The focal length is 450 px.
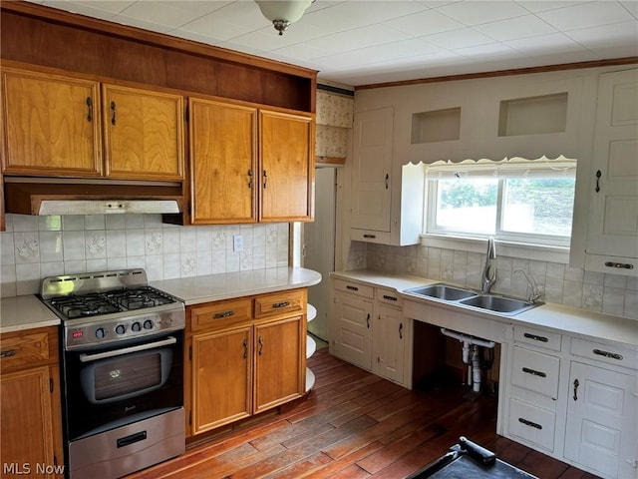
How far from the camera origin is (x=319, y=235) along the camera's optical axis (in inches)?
183

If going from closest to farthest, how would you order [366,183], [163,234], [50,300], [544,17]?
[544,17], [50,300], [163,234], [366,183]

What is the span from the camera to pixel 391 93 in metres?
3.75

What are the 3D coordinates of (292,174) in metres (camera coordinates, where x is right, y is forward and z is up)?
(-0.20, 3.36, 0.49)

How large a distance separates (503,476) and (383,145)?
2880mm

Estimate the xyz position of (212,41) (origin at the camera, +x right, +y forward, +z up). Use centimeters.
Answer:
(-65, 276, 121)

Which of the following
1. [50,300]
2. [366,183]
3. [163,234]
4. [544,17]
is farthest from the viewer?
[366,183]

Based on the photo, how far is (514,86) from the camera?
3076 millimetres

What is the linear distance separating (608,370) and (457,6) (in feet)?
6.86

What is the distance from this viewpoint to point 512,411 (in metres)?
2.93

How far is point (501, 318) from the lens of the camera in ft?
9.58

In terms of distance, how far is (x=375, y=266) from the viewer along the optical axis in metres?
4.40

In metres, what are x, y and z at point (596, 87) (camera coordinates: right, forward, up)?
(1.68, 2.73, 0.92)

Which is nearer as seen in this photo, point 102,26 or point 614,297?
point 102,26

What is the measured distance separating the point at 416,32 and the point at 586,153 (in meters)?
1.32

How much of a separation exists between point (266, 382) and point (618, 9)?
111 inches

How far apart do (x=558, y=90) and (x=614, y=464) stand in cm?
224

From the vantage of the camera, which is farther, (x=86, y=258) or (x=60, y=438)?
(x=86, y=258)

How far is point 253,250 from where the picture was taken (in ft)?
11.6

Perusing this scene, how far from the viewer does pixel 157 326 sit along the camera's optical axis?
2488mm

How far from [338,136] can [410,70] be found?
3.10 ft

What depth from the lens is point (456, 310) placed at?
10.5 feet

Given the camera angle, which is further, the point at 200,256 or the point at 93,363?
the point at 200,256
